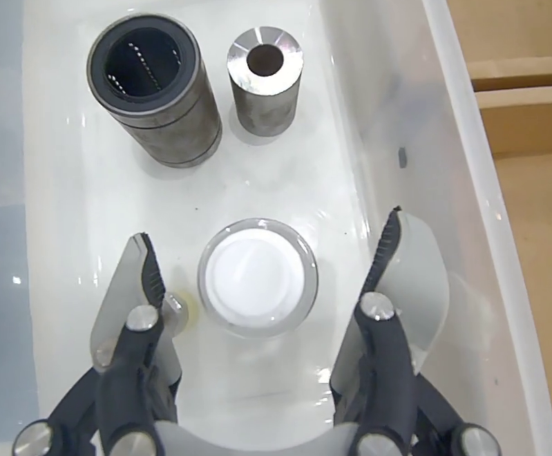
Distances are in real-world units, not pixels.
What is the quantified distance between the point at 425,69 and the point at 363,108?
0.073 metres

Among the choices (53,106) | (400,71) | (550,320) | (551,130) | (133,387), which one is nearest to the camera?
(133,387)

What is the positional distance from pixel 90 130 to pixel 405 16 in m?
0.193

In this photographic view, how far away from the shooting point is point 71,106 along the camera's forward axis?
0.214 metres

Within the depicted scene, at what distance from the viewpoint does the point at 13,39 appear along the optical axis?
164 millimetres

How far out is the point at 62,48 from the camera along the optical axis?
0.219m

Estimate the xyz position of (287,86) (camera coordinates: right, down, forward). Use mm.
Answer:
(5, -69, 162)

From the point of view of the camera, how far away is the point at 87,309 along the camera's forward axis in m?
0.196

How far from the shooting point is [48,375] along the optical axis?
0.189 metres

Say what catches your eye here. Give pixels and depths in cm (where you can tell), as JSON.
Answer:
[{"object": "bin", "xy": [448, 86], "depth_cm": 11.3}, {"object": "large bearing", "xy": [164, 108], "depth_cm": 14.1}, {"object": "small sleeve", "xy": [262, 92], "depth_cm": 16.2}, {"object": "matt white plastic cap", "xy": [258, 282]}]

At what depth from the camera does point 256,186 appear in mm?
208

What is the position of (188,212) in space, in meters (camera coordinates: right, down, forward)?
(-0.055, -0.009, 0.205)

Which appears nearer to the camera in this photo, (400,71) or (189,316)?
(400,71)

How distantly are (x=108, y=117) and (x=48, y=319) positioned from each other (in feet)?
0.434

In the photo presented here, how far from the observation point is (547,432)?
0.094 meters

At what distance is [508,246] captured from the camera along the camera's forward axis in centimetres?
10.4

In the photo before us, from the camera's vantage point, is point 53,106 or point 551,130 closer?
point 551,130

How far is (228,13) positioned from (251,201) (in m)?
0.133
